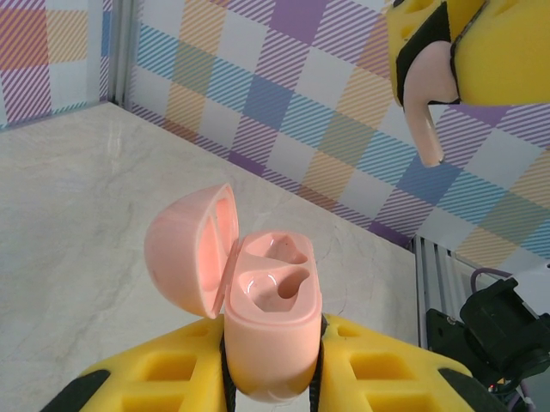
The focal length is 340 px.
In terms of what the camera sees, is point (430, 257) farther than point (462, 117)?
Yes

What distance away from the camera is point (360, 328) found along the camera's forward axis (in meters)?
0.08

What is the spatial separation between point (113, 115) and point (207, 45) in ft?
0.79

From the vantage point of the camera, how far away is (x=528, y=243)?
647 mm

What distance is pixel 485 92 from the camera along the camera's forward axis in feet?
0.25

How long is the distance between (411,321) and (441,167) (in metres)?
0.30

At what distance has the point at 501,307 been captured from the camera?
364mm

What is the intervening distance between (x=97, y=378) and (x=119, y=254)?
39.0 cm

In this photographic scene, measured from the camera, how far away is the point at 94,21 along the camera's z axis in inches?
25.33

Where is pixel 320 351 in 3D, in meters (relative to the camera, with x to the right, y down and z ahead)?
(0.012, 0.033, 0.077)

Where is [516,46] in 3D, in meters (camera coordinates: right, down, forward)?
(0.052, -0.034, 0.070)

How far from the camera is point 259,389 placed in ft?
0.23

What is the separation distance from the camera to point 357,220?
0.74 meters

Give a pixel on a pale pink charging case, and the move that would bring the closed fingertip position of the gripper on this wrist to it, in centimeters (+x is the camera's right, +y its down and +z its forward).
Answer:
(273,330), offset (0.0, -1.3, -3.1)

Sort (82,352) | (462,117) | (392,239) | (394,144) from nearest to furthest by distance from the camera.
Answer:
(82,352), (462,117), (394,144), (392,239)

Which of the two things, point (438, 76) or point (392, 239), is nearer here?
point (438, 76)

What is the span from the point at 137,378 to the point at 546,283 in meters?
0.42

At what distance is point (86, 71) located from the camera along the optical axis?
681 mm
